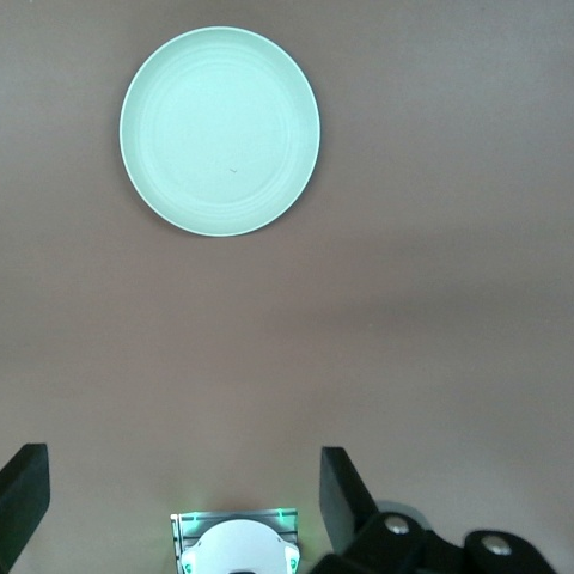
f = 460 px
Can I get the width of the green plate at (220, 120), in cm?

Approx. 22.6cm

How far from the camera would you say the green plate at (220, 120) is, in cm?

Approx. 53.6cm

